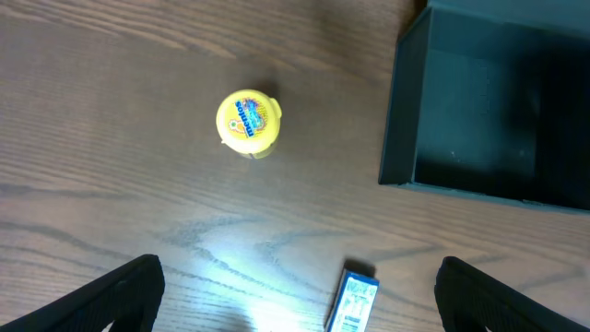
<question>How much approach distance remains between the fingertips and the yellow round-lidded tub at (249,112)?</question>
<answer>0.18 meters</answer>
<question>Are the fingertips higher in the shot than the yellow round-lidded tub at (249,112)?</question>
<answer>No</answer>
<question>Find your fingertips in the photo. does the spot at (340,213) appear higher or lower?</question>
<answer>Higher</answer>
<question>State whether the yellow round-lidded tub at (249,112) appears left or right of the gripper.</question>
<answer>Left</answer>
